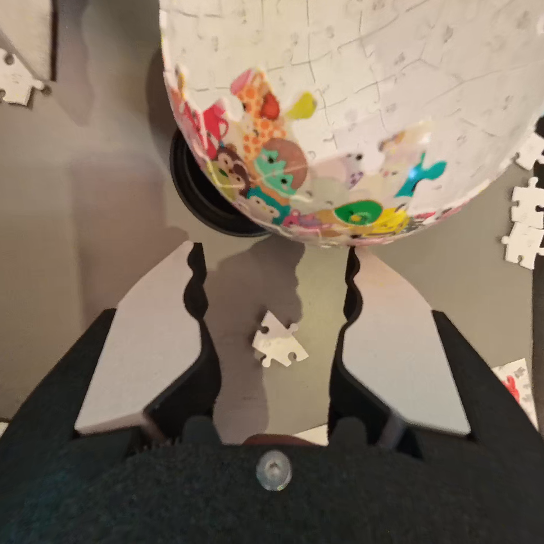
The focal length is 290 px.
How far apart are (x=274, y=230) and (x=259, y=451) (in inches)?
2.71

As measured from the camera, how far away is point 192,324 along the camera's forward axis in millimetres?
83

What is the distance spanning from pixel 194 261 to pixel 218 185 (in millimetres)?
32

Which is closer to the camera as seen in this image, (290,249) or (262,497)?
(262,497)

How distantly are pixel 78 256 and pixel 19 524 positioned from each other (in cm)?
15.5

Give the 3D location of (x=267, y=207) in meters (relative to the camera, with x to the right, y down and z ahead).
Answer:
(-0.001, -0.019, 0.085)

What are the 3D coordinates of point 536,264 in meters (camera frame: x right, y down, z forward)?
(0.198, -0.005, 0.214)

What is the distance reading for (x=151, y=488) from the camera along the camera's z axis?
0.05 meters

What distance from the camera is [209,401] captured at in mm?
79

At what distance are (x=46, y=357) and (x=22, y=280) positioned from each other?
4.7 centimetres

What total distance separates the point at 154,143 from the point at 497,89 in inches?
6.64

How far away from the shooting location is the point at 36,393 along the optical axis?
66 mm

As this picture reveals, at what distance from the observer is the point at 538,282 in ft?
0.70

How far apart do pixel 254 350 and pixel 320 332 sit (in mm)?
46

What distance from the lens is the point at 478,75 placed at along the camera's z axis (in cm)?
10.4

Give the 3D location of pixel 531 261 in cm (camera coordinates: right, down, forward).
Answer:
(19.1, -0.8, 21.0)

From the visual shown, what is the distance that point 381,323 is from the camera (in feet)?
0.27

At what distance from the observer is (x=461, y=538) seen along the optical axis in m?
0.04

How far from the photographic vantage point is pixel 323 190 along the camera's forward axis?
7.4 cm

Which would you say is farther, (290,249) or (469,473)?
(290,249)
